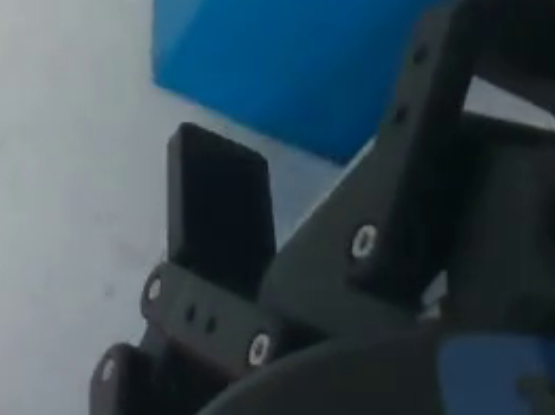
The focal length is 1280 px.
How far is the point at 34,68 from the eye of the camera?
0.30 meters

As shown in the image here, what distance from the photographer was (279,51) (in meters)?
0.24

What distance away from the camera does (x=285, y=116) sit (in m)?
0.25

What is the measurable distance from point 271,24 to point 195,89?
2.0 centimetres

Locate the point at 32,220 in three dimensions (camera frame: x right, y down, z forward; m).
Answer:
(-0.064, 0.003, 0.332)

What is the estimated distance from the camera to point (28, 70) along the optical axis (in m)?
0.30

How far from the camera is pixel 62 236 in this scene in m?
0.34

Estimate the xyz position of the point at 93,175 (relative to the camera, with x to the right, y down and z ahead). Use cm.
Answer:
(-4.6, -0.8, 32.2)

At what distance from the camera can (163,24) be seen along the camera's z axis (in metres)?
0.25

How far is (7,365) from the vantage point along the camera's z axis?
1.213 ft

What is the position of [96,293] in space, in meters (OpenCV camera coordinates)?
(-0.050, 0.024, 0.351)

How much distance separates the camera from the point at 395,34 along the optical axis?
23.5 cm

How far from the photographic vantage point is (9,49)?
0.29 meters
